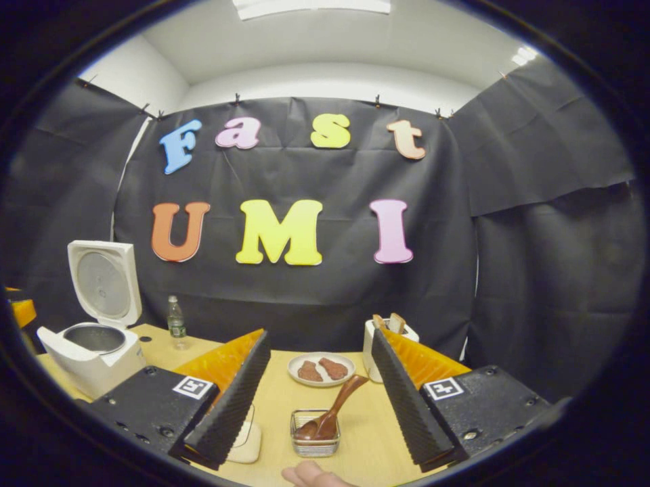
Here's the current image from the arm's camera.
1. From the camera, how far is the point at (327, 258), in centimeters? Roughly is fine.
88 cm
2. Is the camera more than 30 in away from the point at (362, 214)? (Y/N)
Y
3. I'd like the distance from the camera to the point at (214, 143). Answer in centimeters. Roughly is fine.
92 cm
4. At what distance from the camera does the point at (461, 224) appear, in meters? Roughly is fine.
0.90 m
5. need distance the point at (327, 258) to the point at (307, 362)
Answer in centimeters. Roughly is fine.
47 cm
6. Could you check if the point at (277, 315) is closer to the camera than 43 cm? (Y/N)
N
